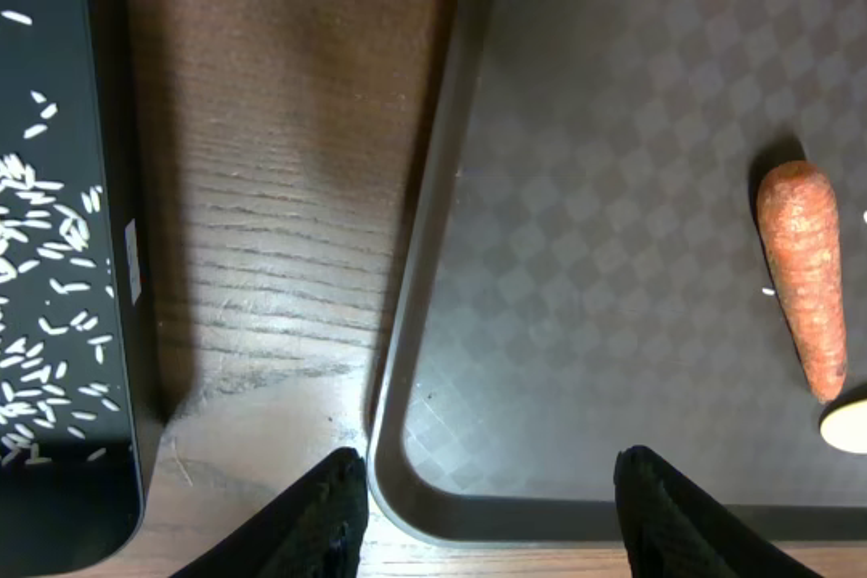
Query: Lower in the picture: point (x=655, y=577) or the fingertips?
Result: point (x=655, y=577)
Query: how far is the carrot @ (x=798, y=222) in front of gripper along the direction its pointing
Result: 4.4 inches
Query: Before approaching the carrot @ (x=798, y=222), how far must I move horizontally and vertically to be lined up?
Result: 4.6 inches right, then 0.4 inches up
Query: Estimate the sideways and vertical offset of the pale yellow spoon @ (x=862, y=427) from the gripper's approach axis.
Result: 7.7 inches right, then 4.3 inches down
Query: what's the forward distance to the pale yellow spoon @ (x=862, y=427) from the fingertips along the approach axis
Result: 5.4 inches
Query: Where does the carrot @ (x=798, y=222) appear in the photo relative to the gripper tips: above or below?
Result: above
